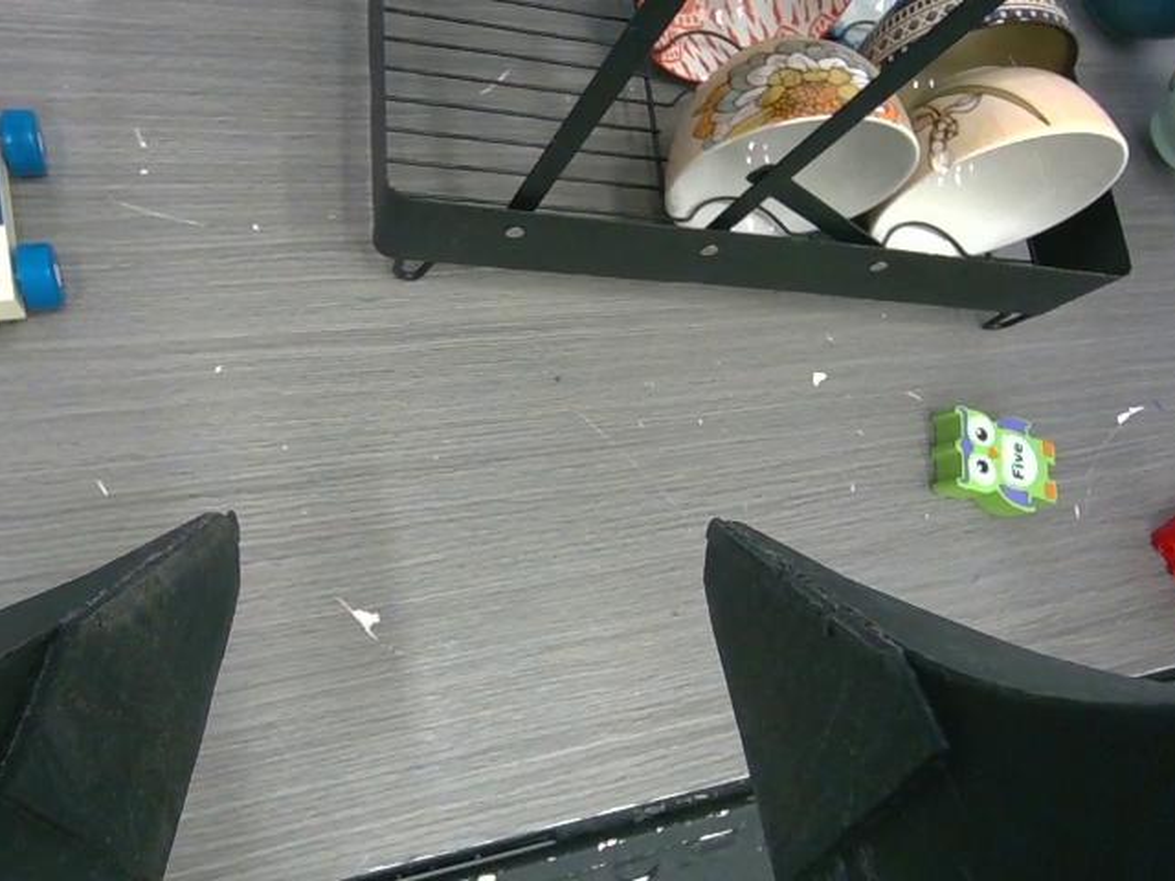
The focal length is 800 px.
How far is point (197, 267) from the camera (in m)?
0.359
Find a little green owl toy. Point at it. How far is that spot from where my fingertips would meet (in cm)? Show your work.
Where the fingertips would meet: at (469, 541), depth ≈ 14.9 cm
Little green owl toy: at (994, 459), depth ≈ 43.4 cm
Forward = object depth - fingertip depth = 43.4 - 14.9 = 28.5 cm
Right of the fingertips ≈ 28.5 cm
Down from the fingertips ≈ -1.0 cm
Straight-line distance = √(forward² + right² + down²) = √(28.5² + 28.5² + (-1.0)²) = 40.3 cm
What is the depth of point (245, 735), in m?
0.316
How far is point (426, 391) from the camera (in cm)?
37.4
